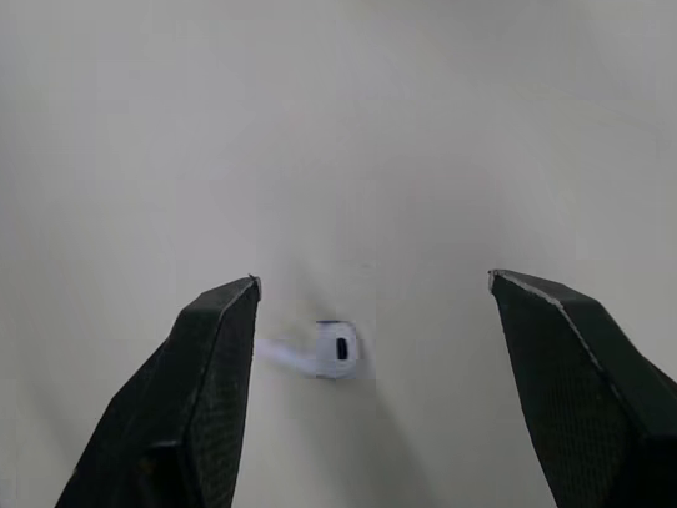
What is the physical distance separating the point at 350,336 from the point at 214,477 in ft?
0.254

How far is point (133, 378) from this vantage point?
6.7 cm

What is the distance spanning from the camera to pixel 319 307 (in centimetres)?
14.4

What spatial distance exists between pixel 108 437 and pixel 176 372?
1.1cm

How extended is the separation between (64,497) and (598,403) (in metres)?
0.067

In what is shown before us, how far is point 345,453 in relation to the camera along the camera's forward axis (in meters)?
0.135

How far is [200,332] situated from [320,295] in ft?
0.243

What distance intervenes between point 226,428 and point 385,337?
0.244ft

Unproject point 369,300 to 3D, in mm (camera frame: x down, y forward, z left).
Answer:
(14, 144, -9)

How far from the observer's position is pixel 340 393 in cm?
13.9

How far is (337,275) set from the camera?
0.478 feet

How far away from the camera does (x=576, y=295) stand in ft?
0.266

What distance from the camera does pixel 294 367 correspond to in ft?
0.462

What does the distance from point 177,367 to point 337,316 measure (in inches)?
3.14

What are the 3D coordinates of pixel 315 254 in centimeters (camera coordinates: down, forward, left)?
(0.0, 14.7, 0.7)

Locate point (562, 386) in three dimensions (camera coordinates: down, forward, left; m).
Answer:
(0.020, 0.073, -0.033)

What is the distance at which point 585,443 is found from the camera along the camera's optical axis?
0.220ft

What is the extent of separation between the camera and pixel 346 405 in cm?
13.8
